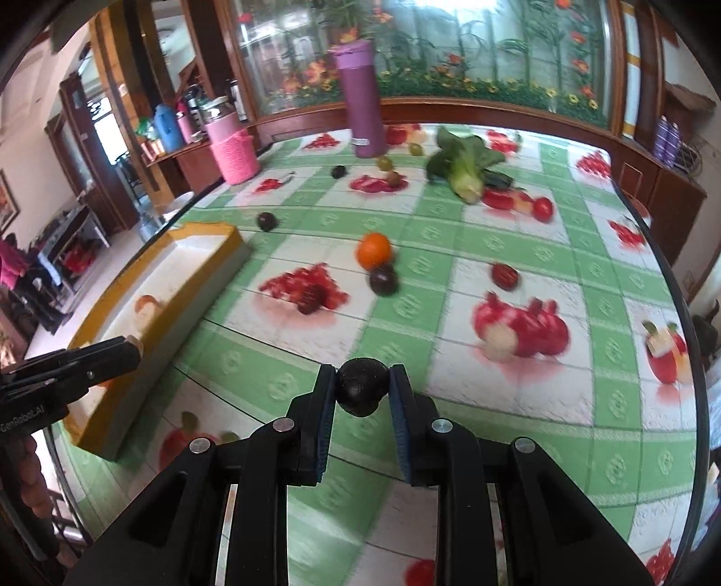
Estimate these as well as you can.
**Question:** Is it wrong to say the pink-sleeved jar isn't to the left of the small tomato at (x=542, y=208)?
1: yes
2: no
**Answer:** 1

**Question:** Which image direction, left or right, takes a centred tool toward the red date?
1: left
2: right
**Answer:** 2

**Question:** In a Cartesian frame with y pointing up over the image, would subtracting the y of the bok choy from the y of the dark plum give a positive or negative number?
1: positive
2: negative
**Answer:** 2

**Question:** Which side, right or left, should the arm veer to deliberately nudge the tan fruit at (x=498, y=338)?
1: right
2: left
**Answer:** 1

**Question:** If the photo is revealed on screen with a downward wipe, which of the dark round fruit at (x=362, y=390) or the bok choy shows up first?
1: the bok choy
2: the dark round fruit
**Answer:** 1

